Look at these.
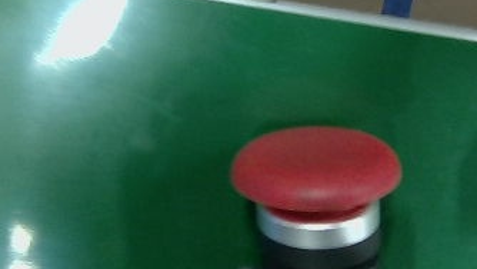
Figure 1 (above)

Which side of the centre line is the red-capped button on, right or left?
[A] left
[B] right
[B] right
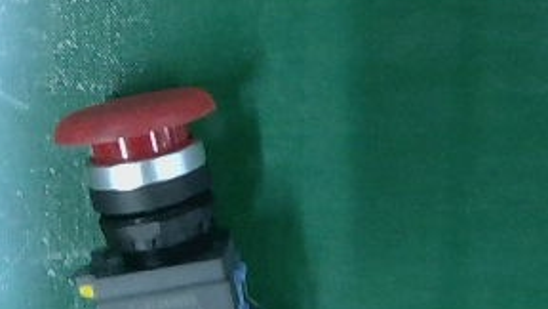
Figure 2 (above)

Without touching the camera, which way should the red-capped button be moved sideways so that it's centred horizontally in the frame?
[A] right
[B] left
[A] right
